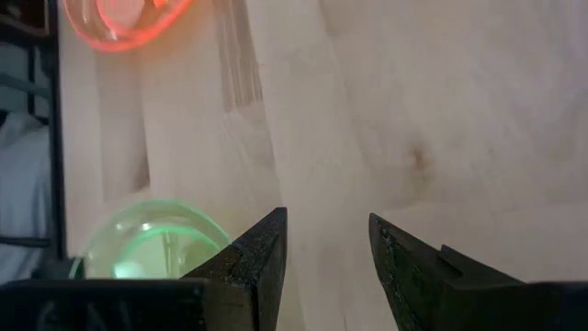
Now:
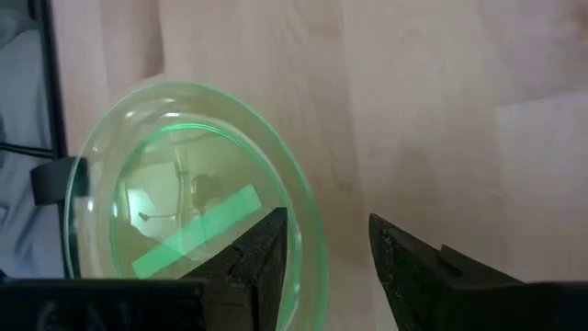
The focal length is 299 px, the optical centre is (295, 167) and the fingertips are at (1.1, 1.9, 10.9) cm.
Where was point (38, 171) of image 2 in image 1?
[39, 273]
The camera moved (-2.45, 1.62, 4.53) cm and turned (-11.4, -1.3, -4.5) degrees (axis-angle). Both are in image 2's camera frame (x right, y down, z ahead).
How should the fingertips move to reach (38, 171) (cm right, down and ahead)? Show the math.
In image 1: (39, 273)
Lens distortion: small
Corrected for the turn = (39, 273) rotated by (11.4, 1.3, 4.5) degrees = (56, 190)
Disparity in y = 190 - 171 = 19 px
Pixels from centre = 190 - 167 = 23 px
Depth = (focal length · move down - pixels from centre · move ahead) / disparity = (299 · 1.62 - 23 · 4.53) / 19 = (484.38 - 104.19) / 19 = 380.19 / 19 = 20.0 cm
Right of the camera ≈ -17.4 cm
Down from the camera ≈ 0.3 cm
Offset = (right, down, depth) - fingertips = (-17.4, 0.3, 20.0) - (1.1, 1.9, 10.9) = (-18.5, -1.6, 9.1) cm
Between the fingers? no
